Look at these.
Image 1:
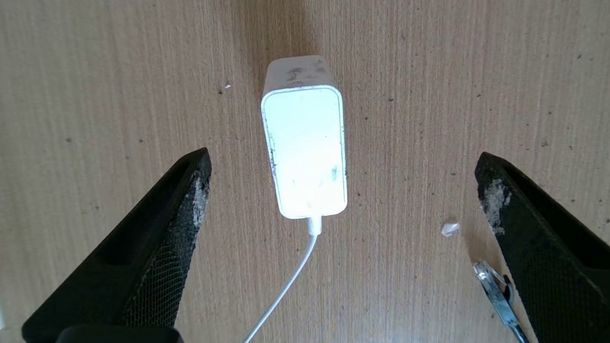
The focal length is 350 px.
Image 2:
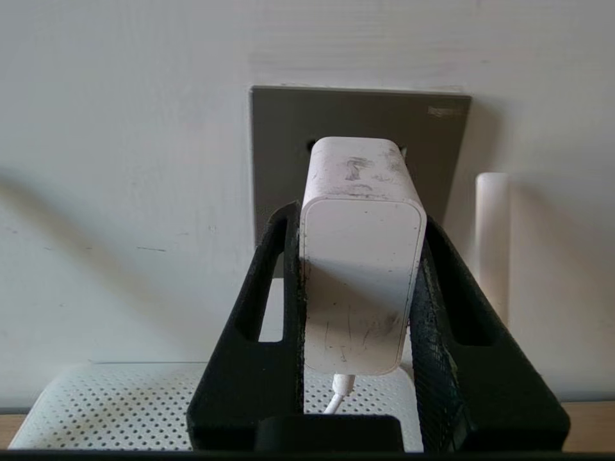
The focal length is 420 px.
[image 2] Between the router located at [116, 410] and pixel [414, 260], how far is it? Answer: Approximately 198mm.
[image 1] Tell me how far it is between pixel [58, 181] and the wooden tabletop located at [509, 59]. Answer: The distance is about 257mm.
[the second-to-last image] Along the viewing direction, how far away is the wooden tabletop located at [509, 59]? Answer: About 189mm.
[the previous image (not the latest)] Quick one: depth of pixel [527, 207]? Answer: Close to 88mm.
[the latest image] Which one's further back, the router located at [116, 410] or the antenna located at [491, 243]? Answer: The router is deeper.
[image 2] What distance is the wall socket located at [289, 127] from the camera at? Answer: About 167mm.
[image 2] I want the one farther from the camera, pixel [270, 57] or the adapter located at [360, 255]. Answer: I'd go with pixel [270, 57].
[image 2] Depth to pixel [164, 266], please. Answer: Estimated at 208mm.
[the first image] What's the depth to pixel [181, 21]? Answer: It's roughly 183mm from the lens.
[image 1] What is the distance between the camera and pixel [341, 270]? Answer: 212mm or so.
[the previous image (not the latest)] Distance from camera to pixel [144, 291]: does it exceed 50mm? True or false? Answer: True
